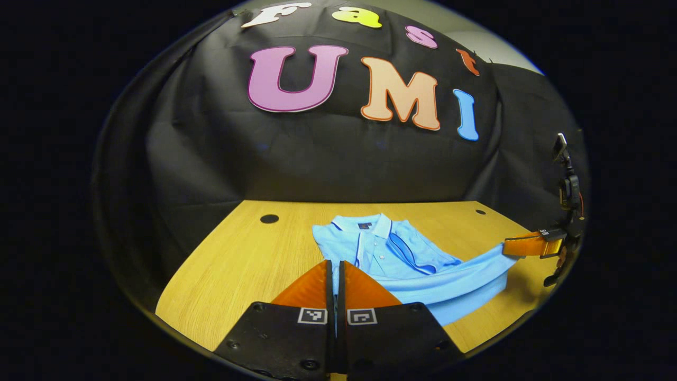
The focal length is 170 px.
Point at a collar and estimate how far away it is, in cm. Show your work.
Location: (344, 223)
Edges: (334, 216), (391, 227)
Span in pixels = sqrt((391 - 334)^2 + (227 - 216)^2) = 58 px
Physical span ≈ 16.0 cm
Depth = focal length * physical span / span in pixels = 170 * 16.0 / 58 = 46.9 cm
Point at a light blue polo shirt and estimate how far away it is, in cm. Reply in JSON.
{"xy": [372, 241], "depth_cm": 36.6}
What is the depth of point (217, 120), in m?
0.41
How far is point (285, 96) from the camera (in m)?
0.43
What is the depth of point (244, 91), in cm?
39.7
